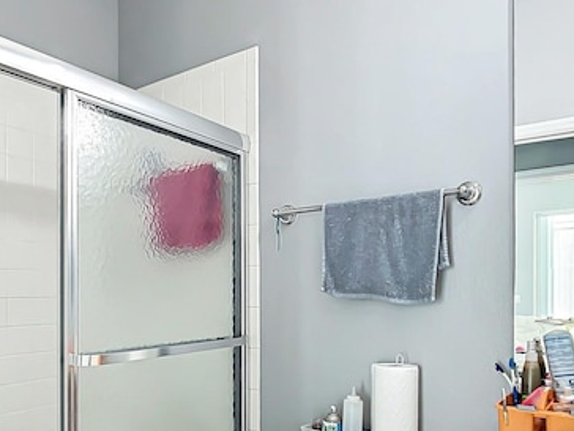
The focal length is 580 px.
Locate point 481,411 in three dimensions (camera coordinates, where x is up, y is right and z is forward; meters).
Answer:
(-0.51, 0.50, 1.51)

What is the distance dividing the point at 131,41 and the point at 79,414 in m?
1.65

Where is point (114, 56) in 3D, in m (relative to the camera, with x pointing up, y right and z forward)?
(0.68, -0.74, 2.52)

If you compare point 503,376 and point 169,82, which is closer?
point 503,376

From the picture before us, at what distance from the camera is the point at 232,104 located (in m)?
2.09

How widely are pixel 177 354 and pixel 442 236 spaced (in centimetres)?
82

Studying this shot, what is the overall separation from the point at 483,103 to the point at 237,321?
1002 mm

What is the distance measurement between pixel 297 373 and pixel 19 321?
3.31ft

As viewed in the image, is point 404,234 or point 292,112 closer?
point 404,234

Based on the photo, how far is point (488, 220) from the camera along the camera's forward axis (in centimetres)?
155

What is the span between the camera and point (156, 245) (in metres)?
1.65

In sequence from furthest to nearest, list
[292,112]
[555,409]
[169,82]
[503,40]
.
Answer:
1. [169,82]
2. [292,112]
3. [503,40]
4. [555,409]

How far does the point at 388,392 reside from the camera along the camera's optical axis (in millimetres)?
1537

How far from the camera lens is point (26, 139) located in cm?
211

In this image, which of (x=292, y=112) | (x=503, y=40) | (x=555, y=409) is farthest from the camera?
(x=292, y=112)

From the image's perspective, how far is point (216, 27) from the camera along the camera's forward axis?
7.17 ft

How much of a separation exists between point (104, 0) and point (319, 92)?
3.85 ft

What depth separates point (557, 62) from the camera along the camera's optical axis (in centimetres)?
150

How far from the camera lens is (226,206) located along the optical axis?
1.94 m

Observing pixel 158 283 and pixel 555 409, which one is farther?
pixel 158 283

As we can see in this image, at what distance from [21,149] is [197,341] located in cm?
99

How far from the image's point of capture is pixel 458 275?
158 centimetres

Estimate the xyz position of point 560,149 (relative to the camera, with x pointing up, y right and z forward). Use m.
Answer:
(0.15, 0.65, 1.47)
